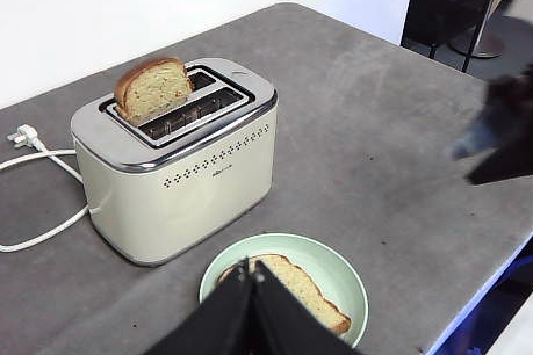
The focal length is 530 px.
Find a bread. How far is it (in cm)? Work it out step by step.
Location: (157, 86)
Endpoints: (118, 106), (186, 72)
Size in the image = √((186 - 118)² + (106 - 72)²) = 76 px
Physical size ≈ 9.5 cm
Distance from the camera = focal length · physical size / size in the image = 530 · 9.5 / 76 = 66.2 cm
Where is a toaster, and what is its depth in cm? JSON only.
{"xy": [170, 179], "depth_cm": 58.3}
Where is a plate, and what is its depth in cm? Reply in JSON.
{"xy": [340, 285], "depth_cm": 65.2}
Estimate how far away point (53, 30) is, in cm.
94.3
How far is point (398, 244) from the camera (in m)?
0.722
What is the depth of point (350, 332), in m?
0.593
